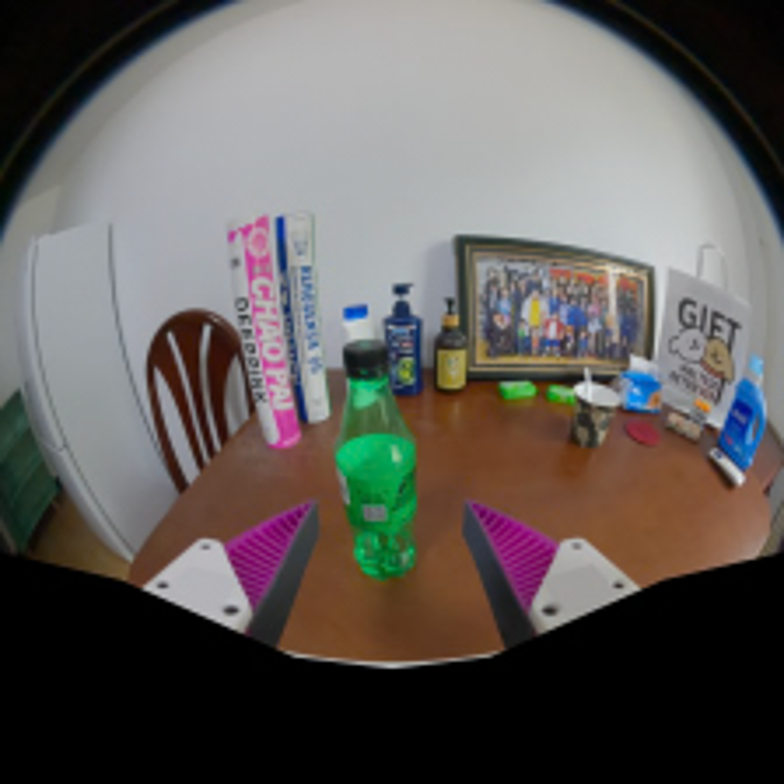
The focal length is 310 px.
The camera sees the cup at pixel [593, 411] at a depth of 0.428 m.
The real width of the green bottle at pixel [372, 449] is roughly 0.057 m.
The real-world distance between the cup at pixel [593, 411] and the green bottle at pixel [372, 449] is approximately 0.408 m.
